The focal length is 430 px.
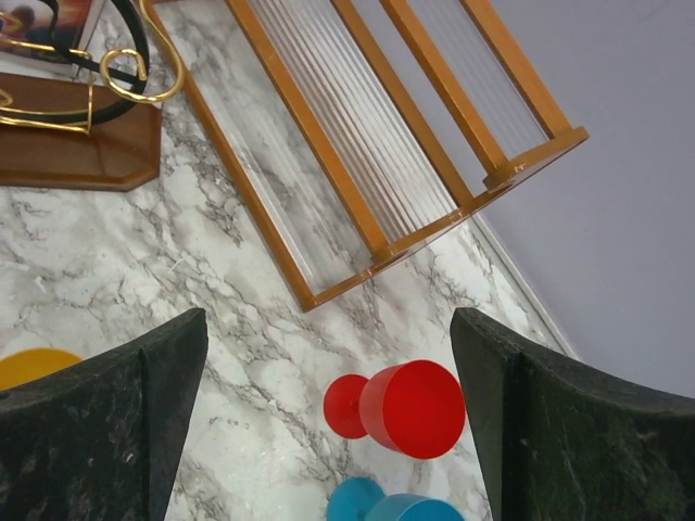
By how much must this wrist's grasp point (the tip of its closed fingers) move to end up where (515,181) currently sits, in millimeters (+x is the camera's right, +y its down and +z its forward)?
(145, -86, 207)

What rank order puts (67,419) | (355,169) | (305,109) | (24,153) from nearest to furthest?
1. (67,419)
2. (305,109)
3. (24,153)
4. (355,169)

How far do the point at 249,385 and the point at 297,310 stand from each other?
0.104m

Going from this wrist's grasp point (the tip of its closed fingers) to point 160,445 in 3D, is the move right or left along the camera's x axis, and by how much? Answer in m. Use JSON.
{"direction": "left", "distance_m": 0.042}

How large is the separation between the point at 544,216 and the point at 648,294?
0.163 metres

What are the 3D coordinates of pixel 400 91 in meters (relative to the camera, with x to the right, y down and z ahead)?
(0.057, -0.194, 0.483)

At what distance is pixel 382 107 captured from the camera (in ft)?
2.157

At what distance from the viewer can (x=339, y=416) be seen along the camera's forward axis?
501 mm

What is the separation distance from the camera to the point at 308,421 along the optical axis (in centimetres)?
49.1

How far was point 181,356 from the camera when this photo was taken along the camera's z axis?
123mm

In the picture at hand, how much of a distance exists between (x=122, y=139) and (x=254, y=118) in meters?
0.172

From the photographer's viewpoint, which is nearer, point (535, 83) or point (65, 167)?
point (535, 83)

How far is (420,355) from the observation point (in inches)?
22.37

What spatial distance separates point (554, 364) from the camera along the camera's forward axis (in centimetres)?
9.2

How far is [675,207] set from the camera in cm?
47.4

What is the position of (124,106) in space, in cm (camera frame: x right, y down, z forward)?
(-24.1, -16.6, 45.2)

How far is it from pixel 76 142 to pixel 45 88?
76 millimetres

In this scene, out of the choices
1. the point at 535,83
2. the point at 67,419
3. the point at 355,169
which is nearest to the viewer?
the point at 67,419

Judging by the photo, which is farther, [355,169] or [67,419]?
[355,169]

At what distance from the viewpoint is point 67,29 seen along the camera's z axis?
1.688 feet

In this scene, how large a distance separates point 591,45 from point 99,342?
61.6cm

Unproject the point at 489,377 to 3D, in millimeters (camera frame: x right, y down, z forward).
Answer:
(37, 30, 111)

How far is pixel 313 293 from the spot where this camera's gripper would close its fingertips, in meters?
0.393

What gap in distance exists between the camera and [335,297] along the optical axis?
51.7 centimetres

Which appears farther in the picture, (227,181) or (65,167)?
(227,181)

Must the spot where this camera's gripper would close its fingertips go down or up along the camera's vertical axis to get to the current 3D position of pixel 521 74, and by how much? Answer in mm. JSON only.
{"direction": "up", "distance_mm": 175}

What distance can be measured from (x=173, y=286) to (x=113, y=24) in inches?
14.38
